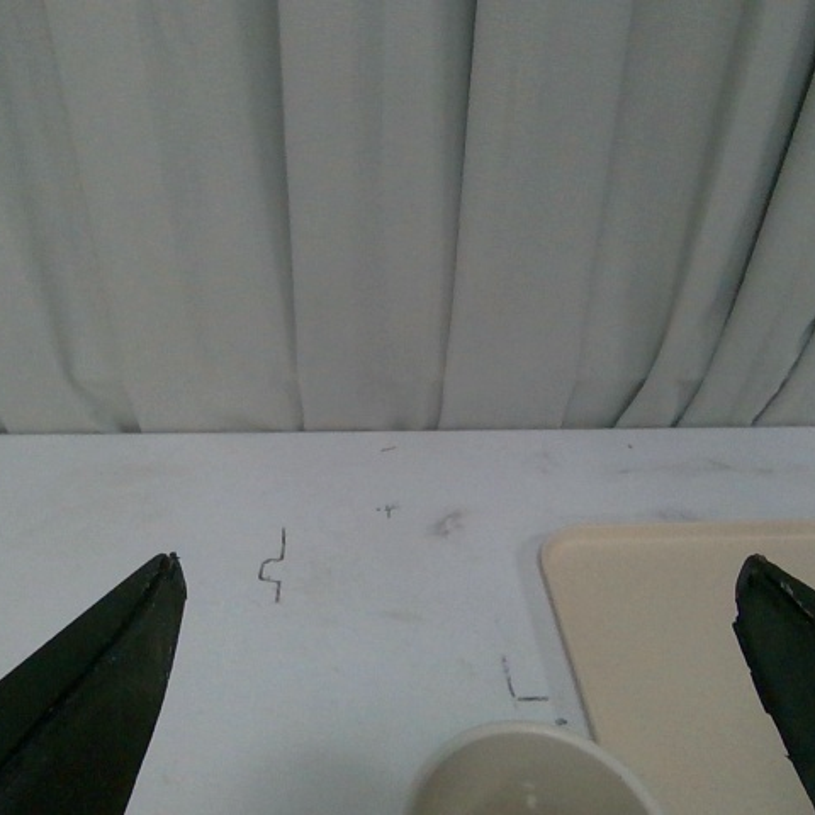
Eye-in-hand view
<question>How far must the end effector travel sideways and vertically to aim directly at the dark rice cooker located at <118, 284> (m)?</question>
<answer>dark rice cooker not visible</answer>
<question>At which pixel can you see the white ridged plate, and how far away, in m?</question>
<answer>white ridged plate not found</answer>
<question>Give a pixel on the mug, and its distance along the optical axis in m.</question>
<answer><522, 773>, 0.269m</answer>
